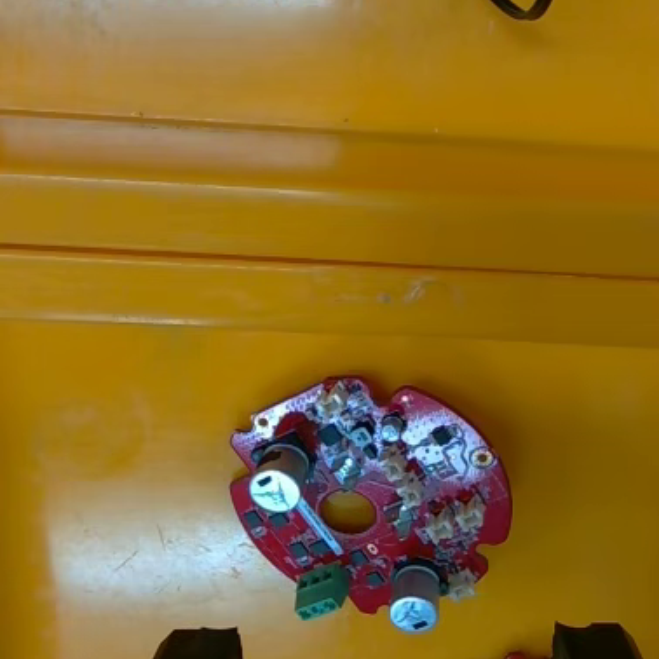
1. Looking at the picture, what's the actual width of the metal cylinder located at (x=414, y=595)?
Approx. 1.5 cm.
2. What's the range from the camera to the circuit board located at (x=431, y=483)?
Approx. 21.6 cm.
3. Tell me the actual length of the metal cylinder located at (x=414, y=595).
Approx. 2.1 cm.
4. What distance is the metal cylinder located at (x=414, y=595) from the camera at?
Approx. 22.0 cm.
5. Calculate the distance from the metal cylinder located at (x=414, y=595) to the circuit board located at (x=431, y=483).
Approx. 3.8 cm.
